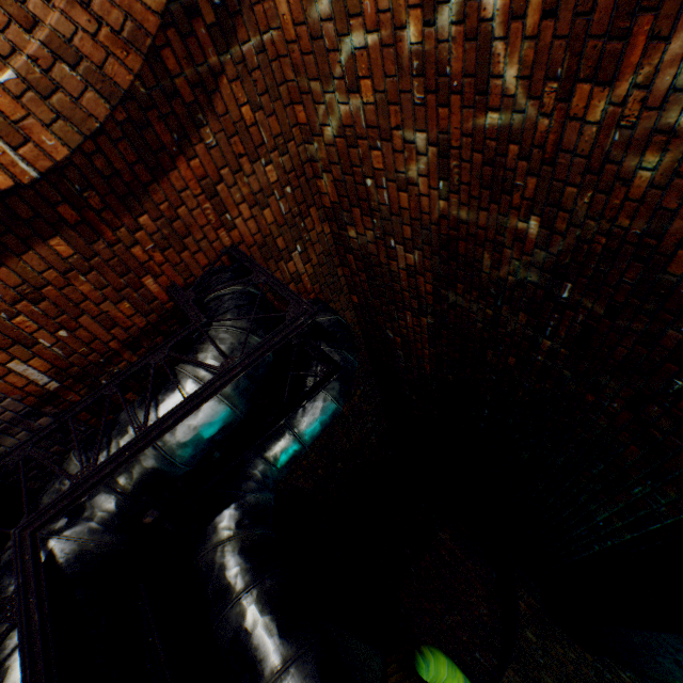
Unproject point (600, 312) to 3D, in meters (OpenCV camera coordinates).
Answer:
(1.67, -0.19, 2.20)

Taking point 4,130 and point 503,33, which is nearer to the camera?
point 503,33

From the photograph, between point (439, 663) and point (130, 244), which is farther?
point (439, 663)

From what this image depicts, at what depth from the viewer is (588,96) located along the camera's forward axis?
5.13 feet

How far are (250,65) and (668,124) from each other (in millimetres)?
2543

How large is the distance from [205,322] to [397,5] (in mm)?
2251

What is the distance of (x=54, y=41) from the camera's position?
1788mm

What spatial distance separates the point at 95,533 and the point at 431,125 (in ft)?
10.7

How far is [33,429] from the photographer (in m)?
2.85

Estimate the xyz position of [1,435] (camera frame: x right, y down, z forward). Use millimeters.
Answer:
(-2708, 752, 2721)

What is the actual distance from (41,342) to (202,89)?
219 centimetres

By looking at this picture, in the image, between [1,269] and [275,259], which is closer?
[1,269]

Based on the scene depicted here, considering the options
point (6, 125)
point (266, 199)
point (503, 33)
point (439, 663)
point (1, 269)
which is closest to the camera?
point (503, 33)

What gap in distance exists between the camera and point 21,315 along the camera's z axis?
2.40 m

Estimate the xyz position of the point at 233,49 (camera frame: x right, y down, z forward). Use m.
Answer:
(-0.75, -2.03, 2.38)

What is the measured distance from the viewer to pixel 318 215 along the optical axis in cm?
354

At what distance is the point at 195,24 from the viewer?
2.19 m

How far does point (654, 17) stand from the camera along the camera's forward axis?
1268 millimetres

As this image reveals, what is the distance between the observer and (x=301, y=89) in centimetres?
265

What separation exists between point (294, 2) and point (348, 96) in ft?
2.00

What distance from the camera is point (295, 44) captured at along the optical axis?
241 cm

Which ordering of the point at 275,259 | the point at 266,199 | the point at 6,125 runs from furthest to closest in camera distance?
the point at 275,259 → the point at 266,199 → the point at 6,125

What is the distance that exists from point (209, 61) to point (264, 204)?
104 centimetres
